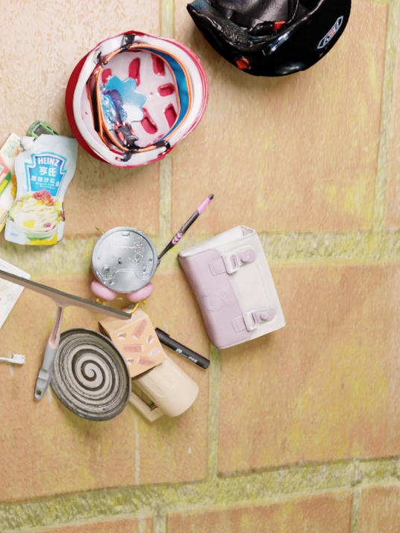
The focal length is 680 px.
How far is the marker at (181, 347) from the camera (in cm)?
130.1
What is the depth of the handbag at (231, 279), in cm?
126.3
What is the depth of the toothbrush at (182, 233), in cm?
125.7
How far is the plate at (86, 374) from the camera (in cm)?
122.2
